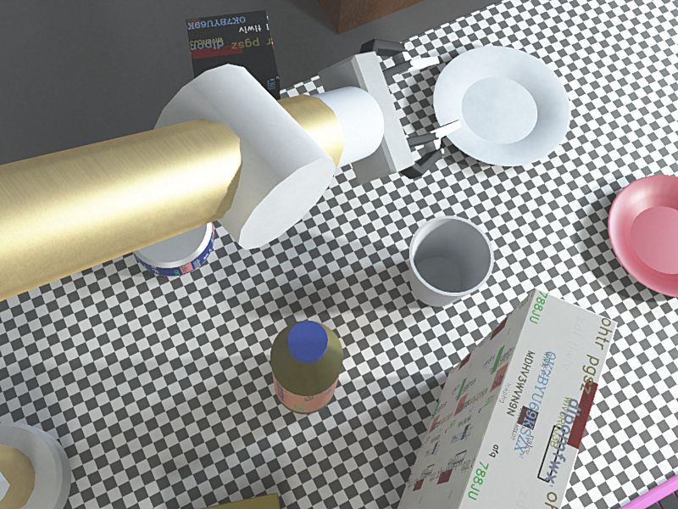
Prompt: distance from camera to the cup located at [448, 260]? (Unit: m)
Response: Approx. 0.764 metres

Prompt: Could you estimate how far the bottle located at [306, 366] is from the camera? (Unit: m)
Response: Approx. 0.561 metres

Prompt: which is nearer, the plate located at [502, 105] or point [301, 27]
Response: The plate located at [502, 105]

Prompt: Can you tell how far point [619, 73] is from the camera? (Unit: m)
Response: Approx. 0.864 metres

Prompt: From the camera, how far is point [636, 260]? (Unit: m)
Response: Approx. 0.772 metres

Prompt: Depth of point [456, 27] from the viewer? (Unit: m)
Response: Approx. 0.873 metres

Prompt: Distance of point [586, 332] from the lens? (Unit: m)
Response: Approx. 0.457 metres

